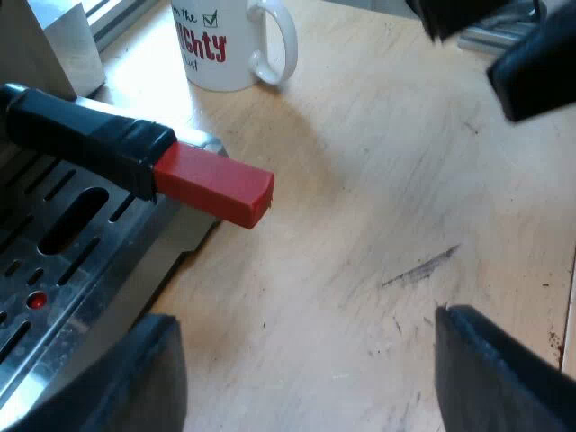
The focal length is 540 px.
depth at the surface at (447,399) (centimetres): 11.3
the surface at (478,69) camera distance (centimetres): 52.6
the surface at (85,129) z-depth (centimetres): 22.8
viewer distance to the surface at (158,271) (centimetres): 33.7
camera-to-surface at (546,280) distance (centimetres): 37.0
